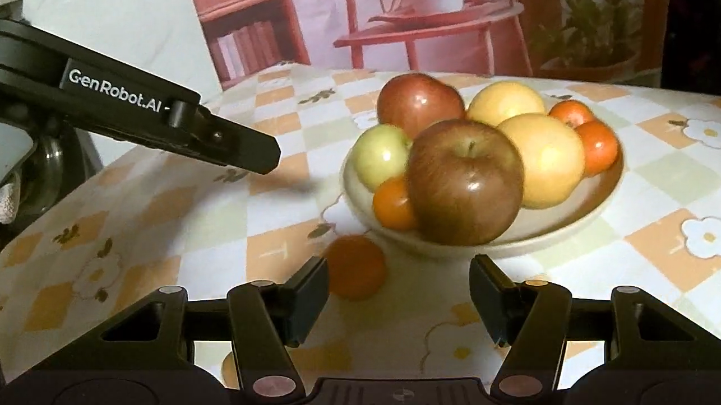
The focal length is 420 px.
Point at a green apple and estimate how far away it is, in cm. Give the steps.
Position in the image: (382, 149)
Edges: (355, 170), (408, 137)
Size in the image = √((408 − 355)² + (170 − 137)²) = 62 px
Physical size ≈ 4.2 cm
Distance from the camera = focal length × physical size / size in the image = 420 × 4.2 / 62 = 28.5 cm
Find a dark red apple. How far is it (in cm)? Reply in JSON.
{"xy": [462, 170], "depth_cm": 19.3}
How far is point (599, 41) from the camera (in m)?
1.03
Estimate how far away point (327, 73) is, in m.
0.60
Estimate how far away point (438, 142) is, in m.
0.21
